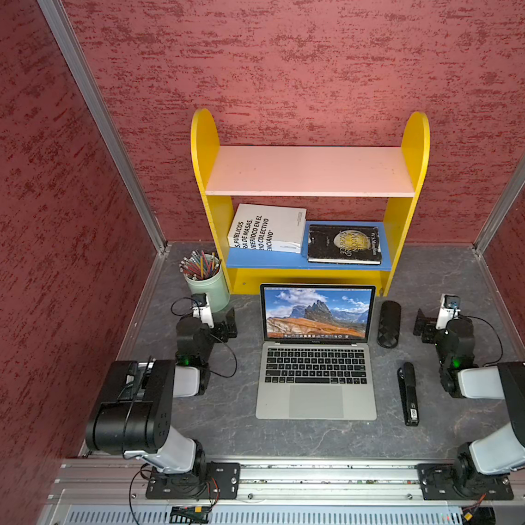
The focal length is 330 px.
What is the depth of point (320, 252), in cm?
98.4
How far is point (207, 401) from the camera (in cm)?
87.3
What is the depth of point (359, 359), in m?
0.941
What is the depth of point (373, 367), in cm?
93.4
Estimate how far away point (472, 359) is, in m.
0.741
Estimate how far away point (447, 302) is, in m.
0.815
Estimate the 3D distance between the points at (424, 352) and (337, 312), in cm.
29.2
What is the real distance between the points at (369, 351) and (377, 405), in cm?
15.0
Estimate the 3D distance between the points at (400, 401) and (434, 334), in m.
0.198
